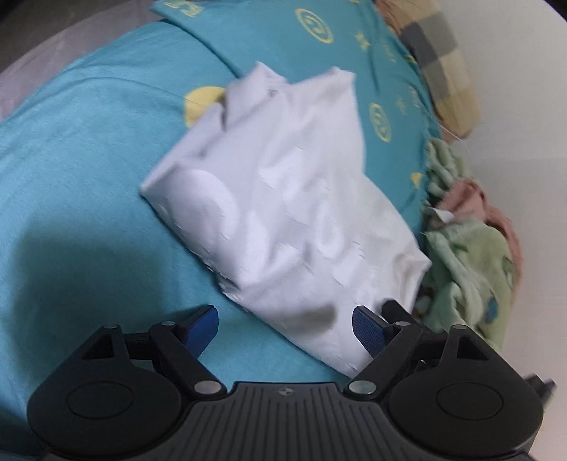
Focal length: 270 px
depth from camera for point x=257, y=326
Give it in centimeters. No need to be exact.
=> 20 cm.
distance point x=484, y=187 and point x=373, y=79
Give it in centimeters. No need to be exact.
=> 115 cm.
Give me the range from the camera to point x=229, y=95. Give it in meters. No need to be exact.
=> 0.16 m.
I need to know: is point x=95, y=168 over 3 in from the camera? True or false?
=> True.
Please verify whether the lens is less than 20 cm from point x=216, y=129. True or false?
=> True.
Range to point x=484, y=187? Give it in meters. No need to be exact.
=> 1.12 m.
